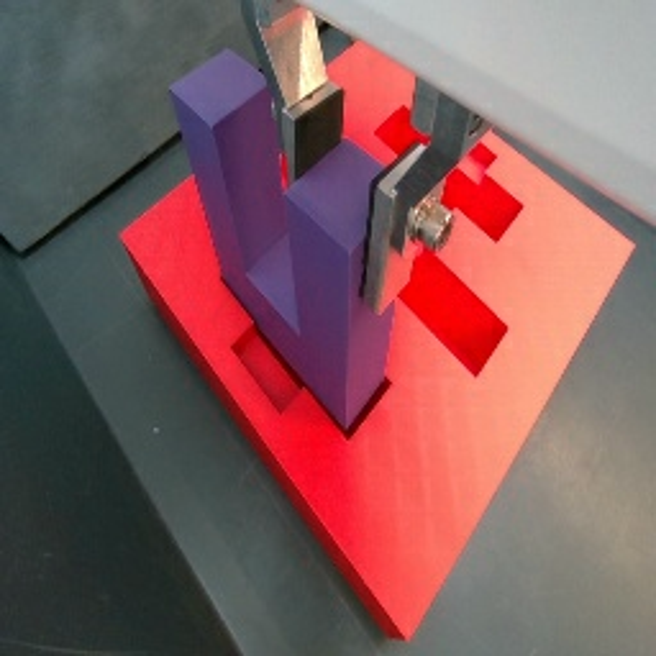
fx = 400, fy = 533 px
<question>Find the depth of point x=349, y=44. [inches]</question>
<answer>16.2</answer>
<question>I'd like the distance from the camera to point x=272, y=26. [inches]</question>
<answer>4.7</answer>
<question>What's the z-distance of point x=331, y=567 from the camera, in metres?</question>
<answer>0.224</answer>
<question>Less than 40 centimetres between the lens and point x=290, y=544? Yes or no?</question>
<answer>yes</answer>
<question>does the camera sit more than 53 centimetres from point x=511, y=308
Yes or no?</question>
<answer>no</answer>
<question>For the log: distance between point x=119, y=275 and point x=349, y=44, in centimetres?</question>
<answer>28.7</answer>
